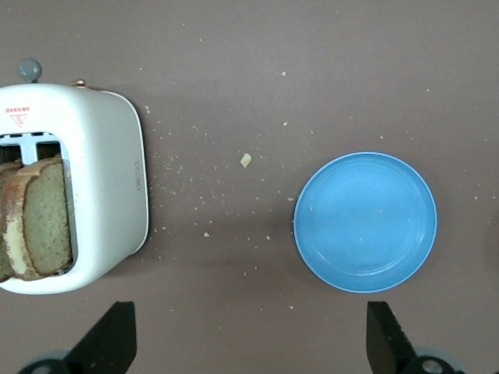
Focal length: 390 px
Query: Seen from the wrist camera, if the arm fetches the toaster and brings it back to the gripper's starting point, is the trip out a move to the left?
Result: Yes.
Query: Which way should the wrist camera pan, right or left, to push the toaster out of the image soonest?
Result: Right.
